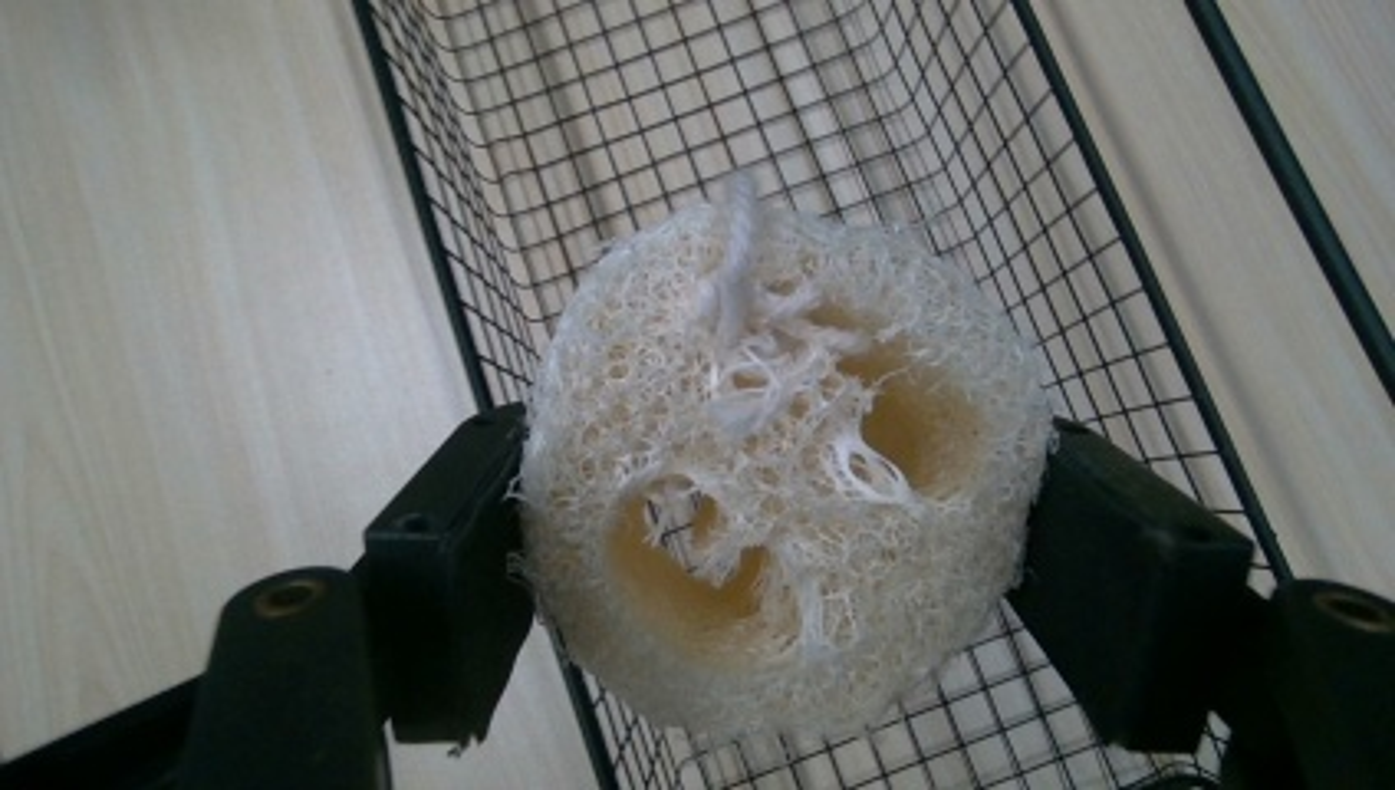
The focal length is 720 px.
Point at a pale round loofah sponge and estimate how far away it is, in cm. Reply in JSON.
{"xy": [787, 452], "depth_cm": 6.7}
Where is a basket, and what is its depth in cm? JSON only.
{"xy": [577, 110], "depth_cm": 24.6}
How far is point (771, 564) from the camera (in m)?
0.070
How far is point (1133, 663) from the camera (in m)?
0.067
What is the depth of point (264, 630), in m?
0.057
